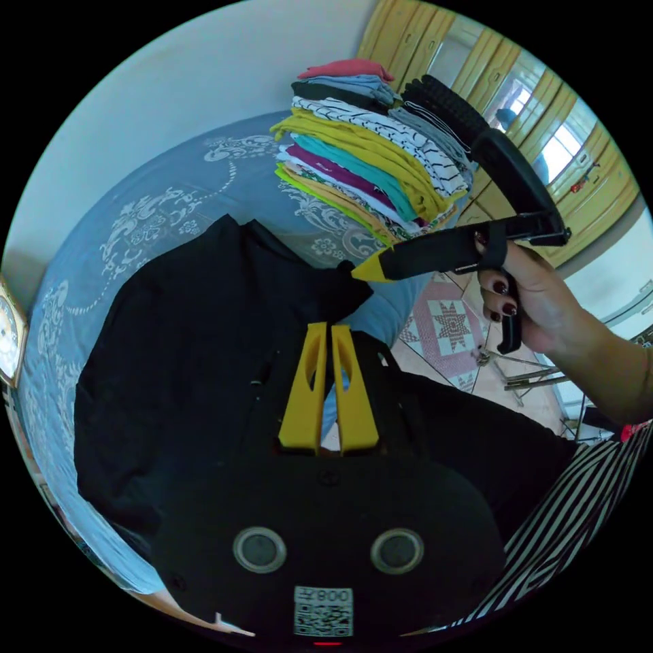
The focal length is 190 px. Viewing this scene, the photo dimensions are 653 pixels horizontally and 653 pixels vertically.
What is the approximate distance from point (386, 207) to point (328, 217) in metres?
0.158

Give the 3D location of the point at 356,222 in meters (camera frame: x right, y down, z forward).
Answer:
(0.071, -0.299, 0.478)

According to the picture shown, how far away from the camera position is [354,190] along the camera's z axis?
0.424m

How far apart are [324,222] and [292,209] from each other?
0.325 ft

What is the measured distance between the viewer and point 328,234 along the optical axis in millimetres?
450

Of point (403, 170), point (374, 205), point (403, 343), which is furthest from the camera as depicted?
point (403, 343)

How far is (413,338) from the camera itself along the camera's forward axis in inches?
51.48

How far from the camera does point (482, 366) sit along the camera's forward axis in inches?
55.28

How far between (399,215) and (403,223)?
0.022 metres

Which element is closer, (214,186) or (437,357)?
(214,186)

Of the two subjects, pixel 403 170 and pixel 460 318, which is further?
pixel 460 318

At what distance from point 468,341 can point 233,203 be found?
1.854 metres

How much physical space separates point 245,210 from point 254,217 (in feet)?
0.142

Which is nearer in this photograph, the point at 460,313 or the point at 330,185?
the point at 330,185

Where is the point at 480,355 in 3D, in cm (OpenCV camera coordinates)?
(137.3, 22.4, 141.8)

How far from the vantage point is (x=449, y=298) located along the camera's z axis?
4.895 feet

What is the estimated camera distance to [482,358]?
1.409 m

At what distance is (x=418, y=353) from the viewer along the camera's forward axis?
129.1 cm

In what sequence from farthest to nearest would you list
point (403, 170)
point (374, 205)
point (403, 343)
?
point (403, 343), point (374, 205), point (403, 170)

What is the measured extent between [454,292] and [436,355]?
663 millimetres

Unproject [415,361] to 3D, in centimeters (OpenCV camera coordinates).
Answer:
(60.4, 21.8, 127.1)

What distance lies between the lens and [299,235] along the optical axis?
0.435 m

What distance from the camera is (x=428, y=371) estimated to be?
50.21 inches
